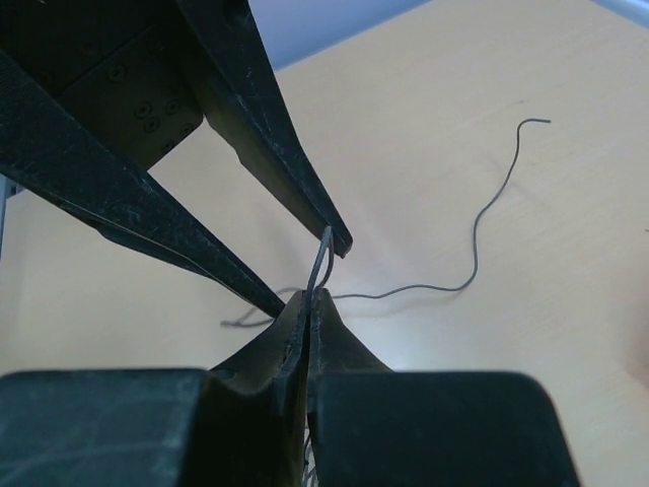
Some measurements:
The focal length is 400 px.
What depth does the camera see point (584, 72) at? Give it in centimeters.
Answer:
About 38.2 centimeters.
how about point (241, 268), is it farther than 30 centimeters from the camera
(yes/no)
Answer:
No.
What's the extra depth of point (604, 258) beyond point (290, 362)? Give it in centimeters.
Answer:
About 20.1 centimeters.
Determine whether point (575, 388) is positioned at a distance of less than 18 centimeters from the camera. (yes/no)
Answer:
No.
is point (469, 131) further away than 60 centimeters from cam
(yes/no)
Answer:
No.
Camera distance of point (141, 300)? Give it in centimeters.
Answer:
About 35.3 centimeters.
